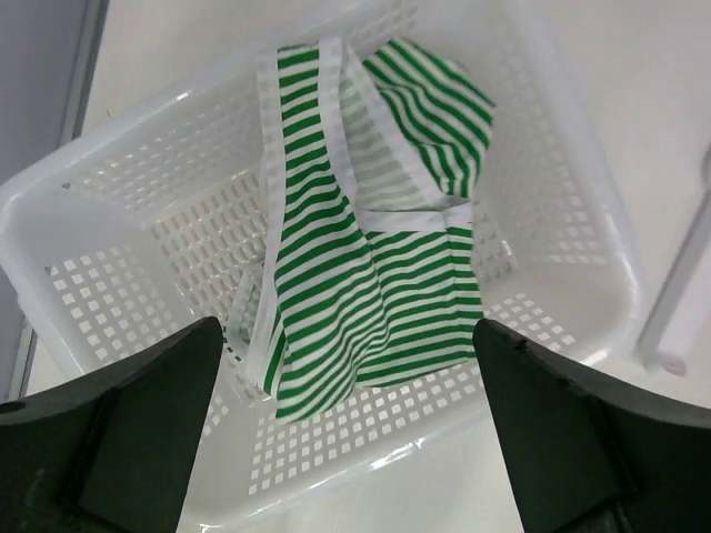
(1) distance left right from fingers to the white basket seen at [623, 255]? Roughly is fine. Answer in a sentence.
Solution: Measured left/right from the fingertips, the white basket seen at [623, 255] sits 164 millimeters to the right.
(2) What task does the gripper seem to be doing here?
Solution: Picking up or placing a cloth
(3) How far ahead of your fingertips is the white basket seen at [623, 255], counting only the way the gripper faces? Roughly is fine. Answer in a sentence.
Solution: Counting only the direction the gripper points, the white basket seen at [623, 255] is ahead of the jaw tips by 96 millimeters.
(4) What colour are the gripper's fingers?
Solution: The gripper's fingers are black.
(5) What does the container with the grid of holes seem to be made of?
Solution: Plastic
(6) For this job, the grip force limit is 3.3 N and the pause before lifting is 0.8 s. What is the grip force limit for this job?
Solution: 3.3 N
